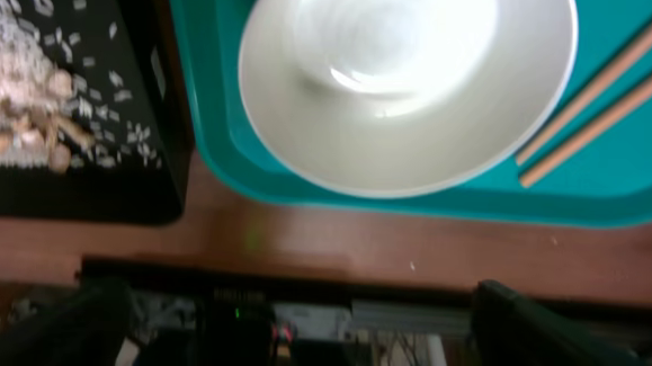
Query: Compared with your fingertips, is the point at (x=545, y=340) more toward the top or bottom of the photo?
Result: bottom
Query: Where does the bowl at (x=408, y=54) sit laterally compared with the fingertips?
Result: right 5.0 cm
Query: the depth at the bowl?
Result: around 17.3 cm
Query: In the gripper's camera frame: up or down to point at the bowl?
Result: up
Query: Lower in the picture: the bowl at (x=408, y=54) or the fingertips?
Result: the fingertips
